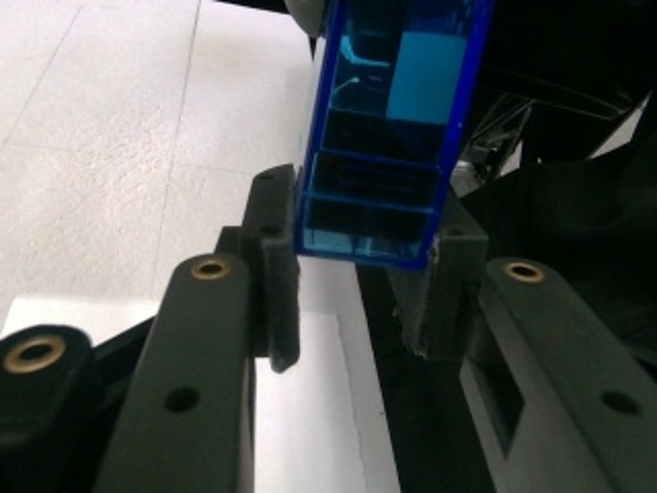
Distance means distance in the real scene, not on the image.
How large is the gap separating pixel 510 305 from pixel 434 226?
0.02m

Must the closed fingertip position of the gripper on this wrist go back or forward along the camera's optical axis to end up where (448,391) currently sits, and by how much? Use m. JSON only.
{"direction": "forward", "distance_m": 0.114}

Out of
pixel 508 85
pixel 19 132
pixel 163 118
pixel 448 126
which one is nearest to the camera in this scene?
pixel 448 126

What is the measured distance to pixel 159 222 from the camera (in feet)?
0.78

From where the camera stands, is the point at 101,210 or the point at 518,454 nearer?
the point at 518,454

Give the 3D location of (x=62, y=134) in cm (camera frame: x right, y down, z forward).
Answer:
(-16.0, -6.8, 26.1)

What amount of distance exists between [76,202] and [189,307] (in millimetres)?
200

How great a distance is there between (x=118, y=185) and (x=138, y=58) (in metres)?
0.14

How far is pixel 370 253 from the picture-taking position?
3.69 inches

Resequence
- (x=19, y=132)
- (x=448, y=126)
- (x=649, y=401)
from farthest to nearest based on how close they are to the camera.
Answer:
(x=19, y=132) → (x=448, y=126) → (x=649, y=401)

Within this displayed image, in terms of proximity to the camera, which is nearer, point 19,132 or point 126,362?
point 126,362

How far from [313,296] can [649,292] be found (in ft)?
0.62

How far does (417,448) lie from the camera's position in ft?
0.65

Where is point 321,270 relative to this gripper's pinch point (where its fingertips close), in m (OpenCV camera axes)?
(-0.005, 0.018, 0.143)

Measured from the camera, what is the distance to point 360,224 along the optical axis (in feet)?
0.30

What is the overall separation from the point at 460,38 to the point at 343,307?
6.72 inches

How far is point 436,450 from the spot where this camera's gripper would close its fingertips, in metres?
0.14

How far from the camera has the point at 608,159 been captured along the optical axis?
1.090 feet

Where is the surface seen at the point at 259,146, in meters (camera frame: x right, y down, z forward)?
(-0.048, -0.069, 0.306)

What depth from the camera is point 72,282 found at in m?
0.20

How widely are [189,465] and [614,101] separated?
0.42 metres

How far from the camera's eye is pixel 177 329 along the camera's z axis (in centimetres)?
6.4

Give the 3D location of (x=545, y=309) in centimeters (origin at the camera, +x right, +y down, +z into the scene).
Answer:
(3.4, 1.0, 7.2)

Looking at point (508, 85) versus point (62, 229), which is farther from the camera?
point (508, 85)

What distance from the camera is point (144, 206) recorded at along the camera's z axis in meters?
0.24

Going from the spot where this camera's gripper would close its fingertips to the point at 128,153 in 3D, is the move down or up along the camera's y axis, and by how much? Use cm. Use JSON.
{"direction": "up", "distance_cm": 5.2}

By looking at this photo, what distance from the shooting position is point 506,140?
88.7 cm
